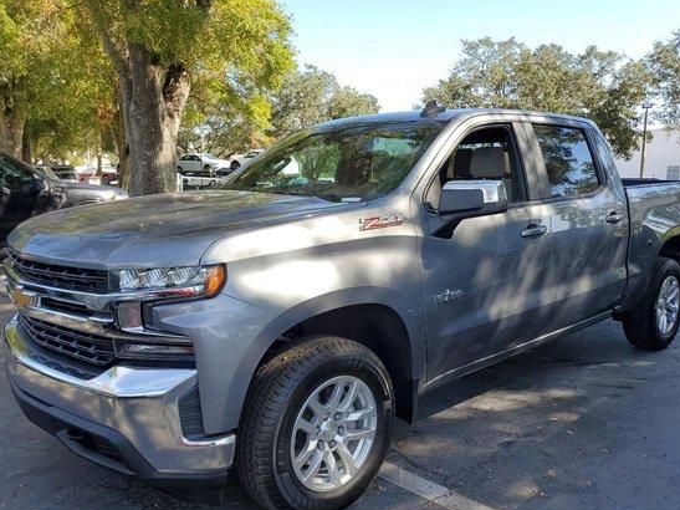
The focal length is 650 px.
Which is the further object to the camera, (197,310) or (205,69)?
(205,69)

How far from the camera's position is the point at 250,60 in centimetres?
1341

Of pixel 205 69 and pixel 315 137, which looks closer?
pixel 315 137

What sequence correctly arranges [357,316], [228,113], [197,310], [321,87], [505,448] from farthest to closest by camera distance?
[321,87]
[228,113]
[505,448]
[357,316]
[197,310]

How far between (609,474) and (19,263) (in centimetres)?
319

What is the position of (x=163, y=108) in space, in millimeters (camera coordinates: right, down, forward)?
(-2302, -1905, 8613)

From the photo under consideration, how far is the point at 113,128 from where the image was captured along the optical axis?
2937 cm

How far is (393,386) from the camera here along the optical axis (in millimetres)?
3378

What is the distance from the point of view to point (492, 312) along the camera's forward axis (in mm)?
3704

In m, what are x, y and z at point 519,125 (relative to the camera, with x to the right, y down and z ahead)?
(1.14, -0.83, 4.14)

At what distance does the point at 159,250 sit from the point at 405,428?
7.10 feet

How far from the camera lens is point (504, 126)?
4.06 m

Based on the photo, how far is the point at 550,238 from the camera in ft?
13.3

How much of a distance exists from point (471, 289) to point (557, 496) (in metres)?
1.14

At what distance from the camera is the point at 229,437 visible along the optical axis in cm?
262

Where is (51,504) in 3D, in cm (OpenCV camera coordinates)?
(-140, 121, 319)

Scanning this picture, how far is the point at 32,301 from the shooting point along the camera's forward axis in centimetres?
302

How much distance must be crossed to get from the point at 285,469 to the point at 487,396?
224 centimetres

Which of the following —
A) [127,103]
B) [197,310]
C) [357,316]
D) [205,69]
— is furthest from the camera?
[205,69]

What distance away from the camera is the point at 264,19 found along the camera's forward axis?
58.2 ft

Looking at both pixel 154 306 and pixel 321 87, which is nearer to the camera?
pixel 154 306

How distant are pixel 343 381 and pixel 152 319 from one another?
0.93 m

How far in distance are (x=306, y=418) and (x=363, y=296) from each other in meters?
0.61
